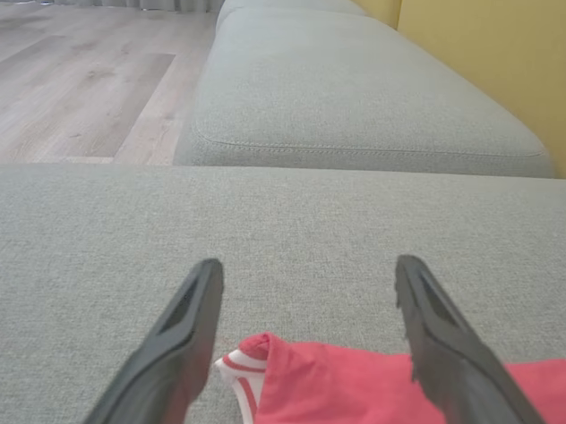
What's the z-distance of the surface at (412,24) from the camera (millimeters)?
Looking through the camera, the surface at (412,24) is about 1366 mm away.
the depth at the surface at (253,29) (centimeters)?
The surface at (253,29) has a depth from the camera of 109.3 cm.
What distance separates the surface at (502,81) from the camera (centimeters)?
Looking through the camera, the surface at (502,81) is about 85.0 cm away.
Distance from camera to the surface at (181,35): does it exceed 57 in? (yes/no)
Yes.
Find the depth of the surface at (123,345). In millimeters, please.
The distance between the lens and the surface at (123,345) is 230 mm.
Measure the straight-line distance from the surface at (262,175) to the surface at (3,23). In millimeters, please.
The 3D distance between the surface at (262,175) and the surface at (3,23) comes to 3040 mm.
